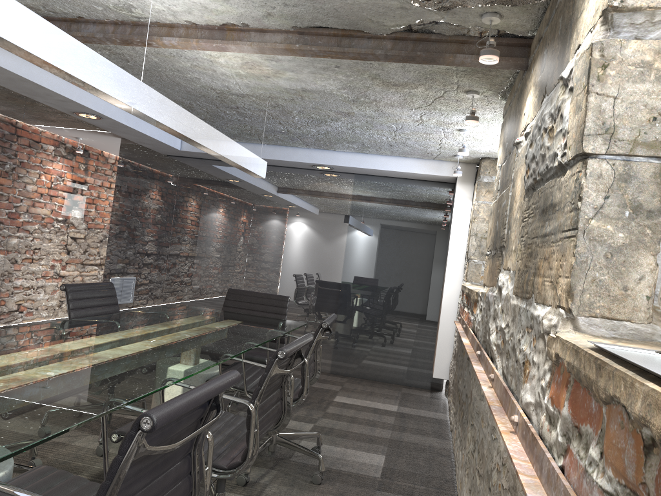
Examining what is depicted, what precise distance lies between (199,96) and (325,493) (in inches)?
106

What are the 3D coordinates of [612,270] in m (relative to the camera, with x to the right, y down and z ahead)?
(0.58, 0.05, 1.18)

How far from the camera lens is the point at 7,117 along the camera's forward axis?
4582mm

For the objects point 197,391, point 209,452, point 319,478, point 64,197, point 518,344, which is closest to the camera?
point 197,391

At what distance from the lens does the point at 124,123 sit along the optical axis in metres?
4.63

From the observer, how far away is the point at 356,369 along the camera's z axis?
565 cm

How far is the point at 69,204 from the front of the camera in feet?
18.0

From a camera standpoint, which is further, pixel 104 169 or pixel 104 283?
pixel 104 169

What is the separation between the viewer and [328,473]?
3.09m

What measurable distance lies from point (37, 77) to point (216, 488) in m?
2.82

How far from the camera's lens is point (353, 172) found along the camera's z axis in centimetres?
565

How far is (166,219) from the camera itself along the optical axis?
20.0 feet

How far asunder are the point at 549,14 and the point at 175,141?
424 centimetres

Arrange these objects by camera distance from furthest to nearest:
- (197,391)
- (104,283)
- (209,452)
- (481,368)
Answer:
(104,283) → (481,368) → (209,452) → (197,391)

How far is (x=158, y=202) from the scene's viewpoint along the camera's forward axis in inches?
241

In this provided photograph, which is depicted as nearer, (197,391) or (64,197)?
(197,391)

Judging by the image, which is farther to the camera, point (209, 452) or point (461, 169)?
point (461, 169)

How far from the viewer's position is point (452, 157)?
498 centimetres

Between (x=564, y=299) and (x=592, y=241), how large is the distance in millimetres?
137

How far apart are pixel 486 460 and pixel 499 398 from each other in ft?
1.55

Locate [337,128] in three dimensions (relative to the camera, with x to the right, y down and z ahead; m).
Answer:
(0.05, -0.92, 4.42)

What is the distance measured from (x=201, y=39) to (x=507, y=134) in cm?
153

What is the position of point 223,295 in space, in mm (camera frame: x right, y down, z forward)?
(-1110, 493, 5947)
